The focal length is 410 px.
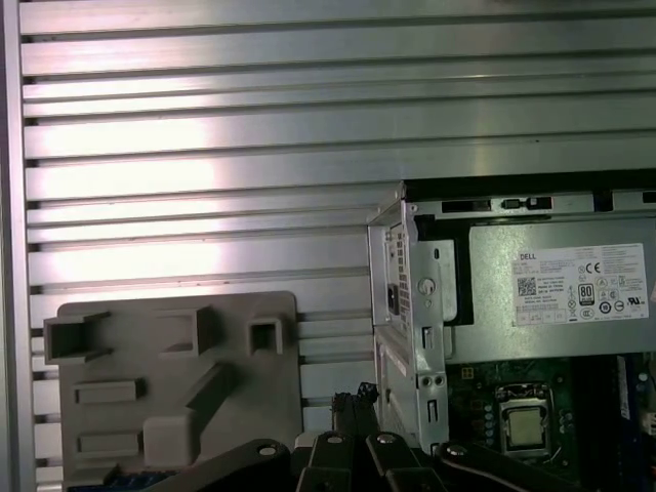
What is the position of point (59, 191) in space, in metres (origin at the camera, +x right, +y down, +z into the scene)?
(-0.253, -0.056, 0.379)

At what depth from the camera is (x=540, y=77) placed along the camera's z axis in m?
0.39

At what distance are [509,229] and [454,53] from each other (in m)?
0.24

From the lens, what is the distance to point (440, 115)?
1.277 feet

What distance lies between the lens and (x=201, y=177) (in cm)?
38.2

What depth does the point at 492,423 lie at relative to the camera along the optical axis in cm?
35.8

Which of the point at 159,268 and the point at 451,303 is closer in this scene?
the point at 451,303

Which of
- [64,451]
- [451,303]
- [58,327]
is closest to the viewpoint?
[451,303]

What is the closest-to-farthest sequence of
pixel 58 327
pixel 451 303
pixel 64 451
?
1. pixel 451 303
2. pixel 58 327
3. pixel 64 451

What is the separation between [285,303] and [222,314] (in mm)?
58

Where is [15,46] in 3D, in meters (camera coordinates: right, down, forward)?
(-0.297, -0.194, 0.382)

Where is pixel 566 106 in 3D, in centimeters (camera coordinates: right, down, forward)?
(23.3, -14.1, 39.3)

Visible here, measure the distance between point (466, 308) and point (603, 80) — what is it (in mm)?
332

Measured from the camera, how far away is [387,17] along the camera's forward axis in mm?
390

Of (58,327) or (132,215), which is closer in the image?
(58,327)

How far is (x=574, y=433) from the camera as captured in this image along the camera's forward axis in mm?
362

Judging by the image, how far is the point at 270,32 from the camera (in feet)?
1.27

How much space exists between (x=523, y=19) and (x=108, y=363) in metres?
0.51

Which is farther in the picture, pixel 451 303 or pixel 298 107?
pixel 298 107

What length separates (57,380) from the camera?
1.217 ft

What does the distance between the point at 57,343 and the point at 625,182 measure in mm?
422

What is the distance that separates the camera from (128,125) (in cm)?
38.2

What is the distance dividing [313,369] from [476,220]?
22.4 cm
